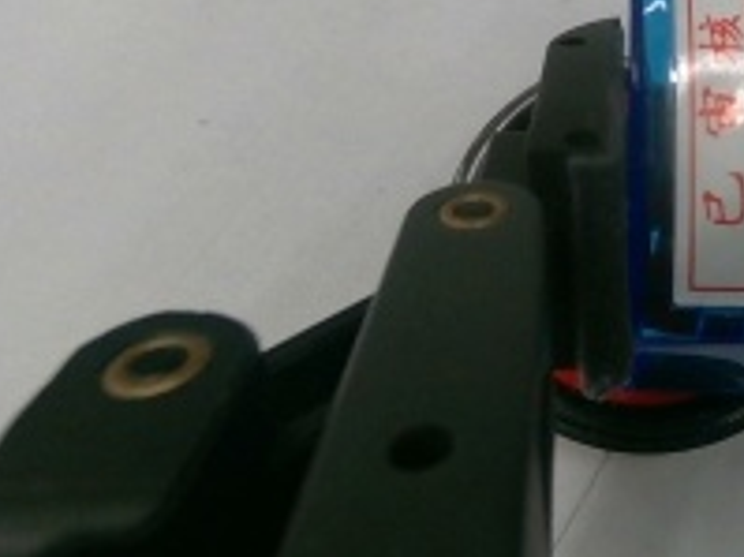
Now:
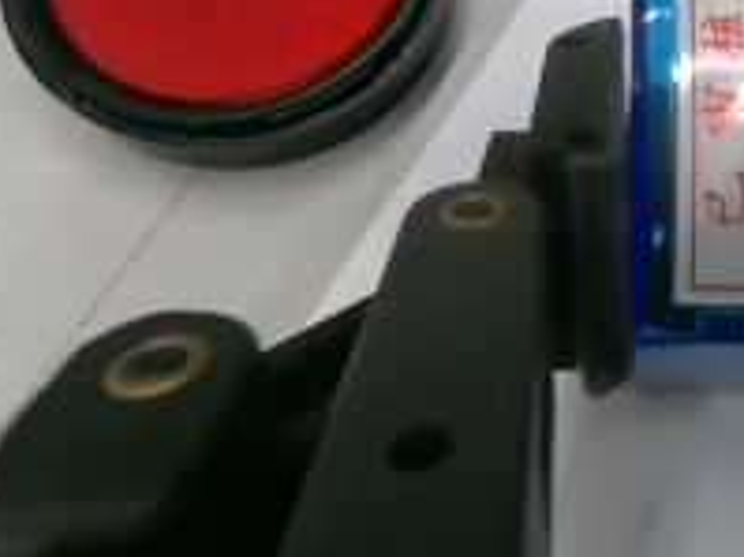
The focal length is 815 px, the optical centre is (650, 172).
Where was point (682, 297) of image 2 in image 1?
moved
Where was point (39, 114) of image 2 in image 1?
hidden
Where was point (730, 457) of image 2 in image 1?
out of view
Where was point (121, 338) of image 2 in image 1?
on the gripper
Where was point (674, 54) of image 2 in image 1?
moved
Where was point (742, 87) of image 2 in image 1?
moved
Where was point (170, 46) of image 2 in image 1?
hidden
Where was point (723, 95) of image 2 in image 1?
moved
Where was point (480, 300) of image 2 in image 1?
on the gripper
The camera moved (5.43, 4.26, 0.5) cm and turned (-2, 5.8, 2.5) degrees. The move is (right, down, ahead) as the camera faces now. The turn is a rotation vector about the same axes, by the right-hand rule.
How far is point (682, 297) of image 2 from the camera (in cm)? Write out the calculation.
Same point in image 1: it moved, so can't triangulate
Depth by eye ≈ 9.4 cm
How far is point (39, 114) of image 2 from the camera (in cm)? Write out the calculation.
Same point in image 1: hidden, so can't triangulate
Depth by eye ≈ 13.1 cm
